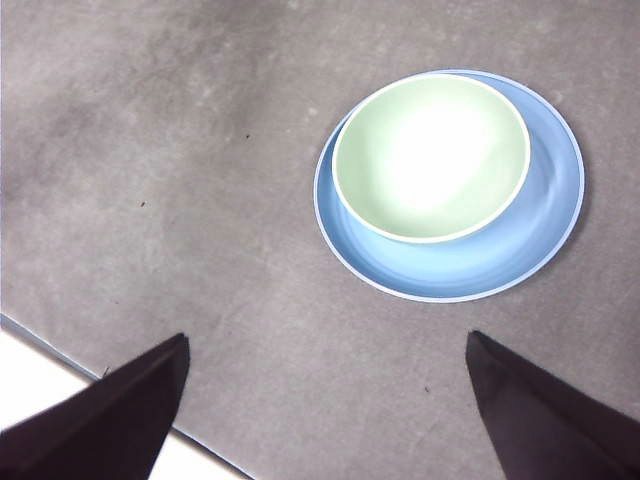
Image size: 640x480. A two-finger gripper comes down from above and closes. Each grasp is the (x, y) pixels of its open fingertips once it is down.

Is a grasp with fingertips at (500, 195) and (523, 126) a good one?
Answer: No

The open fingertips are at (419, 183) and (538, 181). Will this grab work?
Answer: Yes

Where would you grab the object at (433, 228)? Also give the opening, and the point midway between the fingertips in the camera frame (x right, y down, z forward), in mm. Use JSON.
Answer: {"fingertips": [[429, 167], [538, 153]], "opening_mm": 77, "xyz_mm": [115, -58, 336]}

